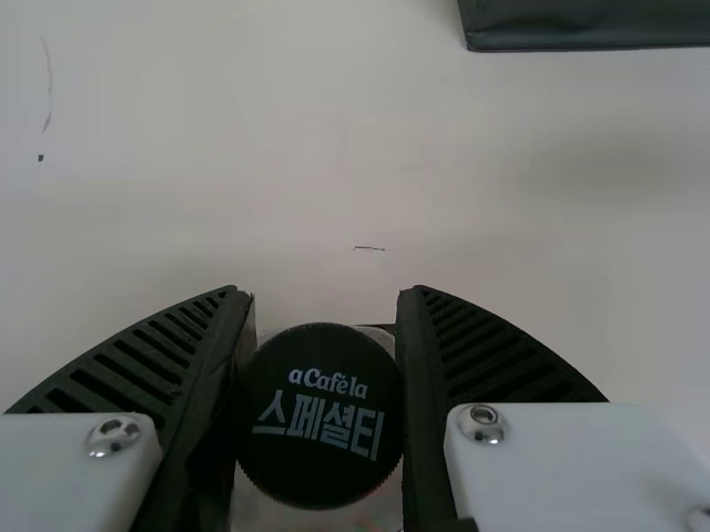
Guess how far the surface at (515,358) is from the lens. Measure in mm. 89
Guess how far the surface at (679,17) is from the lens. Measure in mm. 395
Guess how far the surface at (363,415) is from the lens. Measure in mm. 94
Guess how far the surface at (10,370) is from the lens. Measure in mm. 256
